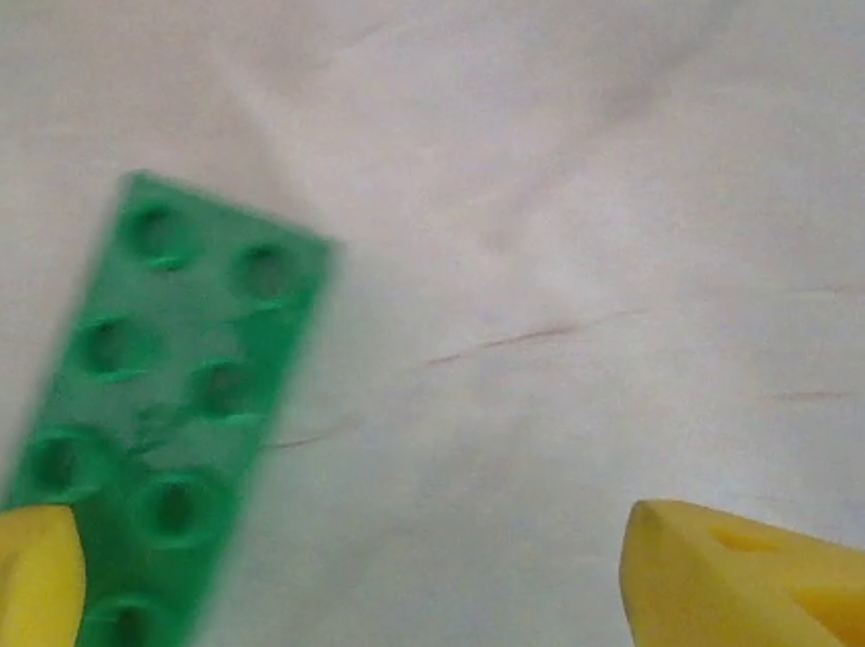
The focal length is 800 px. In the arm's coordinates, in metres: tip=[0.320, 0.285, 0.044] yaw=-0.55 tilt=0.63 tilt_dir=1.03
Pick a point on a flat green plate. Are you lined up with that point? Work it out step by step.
Flat green plate: at (180, 414)
Spot straight below the gripper: (350, 507)
Error right in the picture ≈ -0.022 m
Error up in the picture ≈ 0.016 m
Picture right, in the arm's axes = (cos(yaw), sin(yaw)) = (cos(-0.55), sin(-0.55)) = (0.853, -0.523)
Picture up, in the arm's axes = (-sin(yaw), cos(yaw)) = (0.523, 0.853)
Move = error right · picture right + error up · picture up = -0.022 · (0.853, -0.523) + 0.016 · (0.523, 0.853) = (-0.010, 0.025) m
New position = tip + move = (0.320, 0.285) + (-0.010, 0.025) = (0.310, 0.310) m
Length of the move = √((-0.010)² + 0.025²) = 0.027 m
Lined up (within 0.02 m)? 0.027 ≥ 0.02, so no
